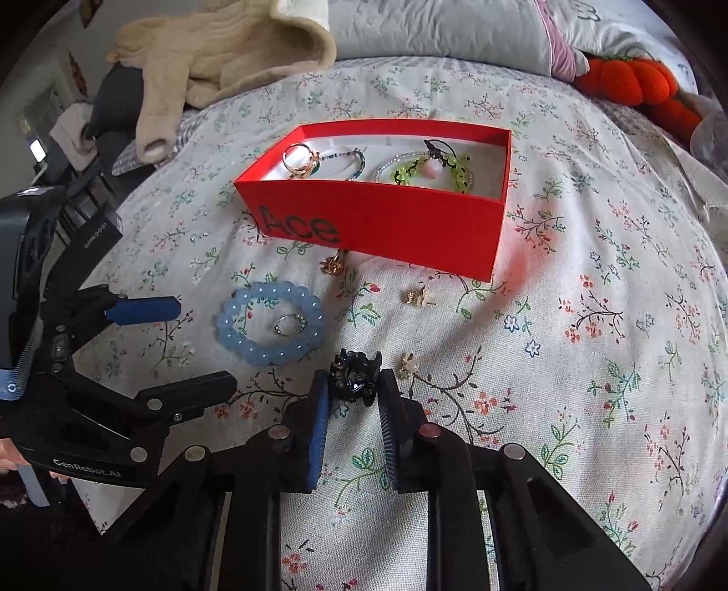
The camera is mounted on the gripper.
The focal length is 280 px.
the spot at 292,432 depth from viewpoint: 0.076 metres
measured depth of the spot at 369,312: 0.151 metres
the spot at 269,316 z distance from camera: 0.174 metres
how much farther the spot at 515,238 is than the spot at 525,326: 0.036 metres
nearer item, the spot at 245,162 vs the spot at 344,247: The spot at 344,247
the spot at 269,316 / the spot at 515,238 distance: 0.173 metres
